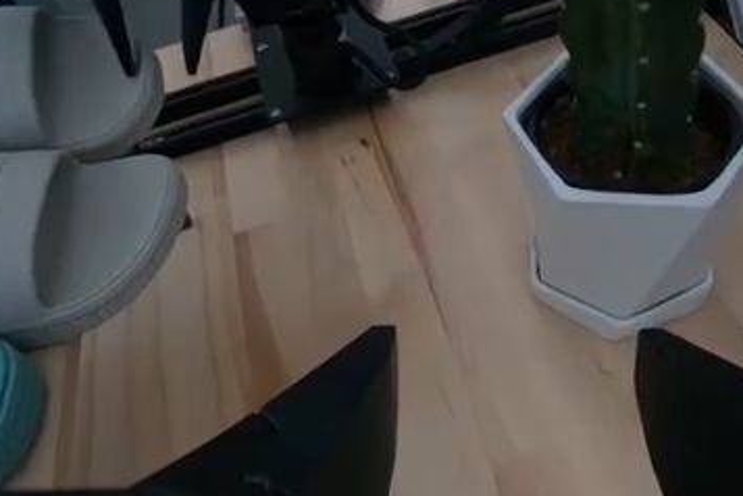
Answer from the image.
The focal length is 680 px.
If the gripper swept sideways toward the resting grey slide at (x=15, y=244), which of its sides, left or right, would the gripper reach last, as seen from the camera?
Left.
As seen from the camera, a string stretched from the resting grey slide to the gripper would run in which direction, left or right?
Right.
